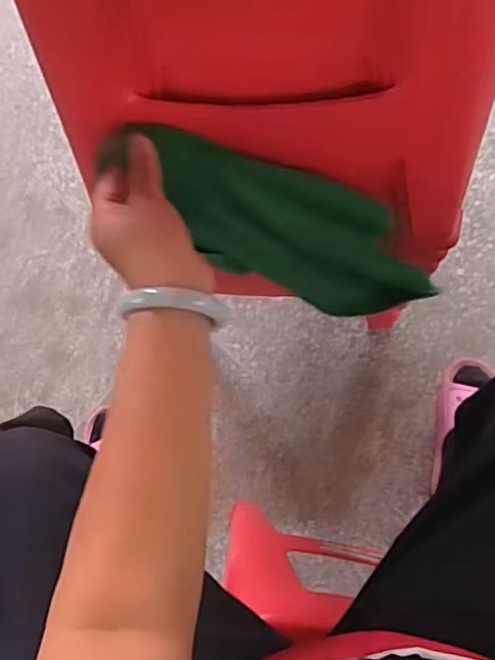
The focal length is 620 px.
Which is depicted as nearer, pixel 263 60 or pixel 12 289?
pixel 263 60

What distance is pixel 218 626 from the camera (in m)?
0.473

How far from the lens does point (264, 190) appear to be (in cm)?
50.8

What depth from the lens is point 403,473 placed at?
100.0 cm

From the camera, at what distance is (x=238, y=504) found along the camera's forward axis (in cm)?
97.4

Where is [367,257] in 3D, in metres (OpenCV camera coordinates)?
(0.106, -0.061, 0.567)

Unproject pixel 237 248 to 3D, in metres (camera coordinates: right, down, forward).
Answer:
(-0.009, -0.066, 0.530)

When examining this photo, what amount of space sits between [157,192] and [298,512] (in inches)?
27.52

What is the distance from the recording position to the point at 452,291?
41.25 inches

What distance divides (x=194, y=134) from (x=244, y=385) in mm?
615

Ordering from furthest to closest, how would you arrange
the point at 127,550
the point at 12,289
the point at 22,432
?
1. the point at 12,289
2. the point at 22,432
3. the point at 127,550

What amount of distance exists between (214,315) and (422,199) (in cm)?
24.2

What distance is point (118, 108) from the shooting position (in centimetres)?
45.3

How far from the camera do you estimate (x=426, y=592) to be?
48.4cm

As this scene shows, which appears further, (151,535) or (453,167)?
(453,167)

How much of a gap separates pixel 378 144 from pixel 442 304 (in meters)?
0.611

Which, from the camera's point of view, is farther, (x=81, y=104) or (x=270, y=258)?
(x=270, y=258)

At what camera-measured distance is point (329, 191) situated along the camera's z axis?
520 mm

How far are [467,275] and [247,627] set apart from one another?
0.751 metres

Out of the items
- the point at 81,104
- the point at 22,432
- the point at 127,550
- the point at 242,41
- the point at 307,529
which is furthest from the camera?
the point at 307,529

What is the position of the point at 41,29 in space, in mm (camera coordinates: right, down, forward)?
(-130, -185, 405)

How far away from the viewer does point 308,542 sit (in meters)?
0.807

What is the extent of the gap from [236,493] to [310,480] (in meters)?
0.125
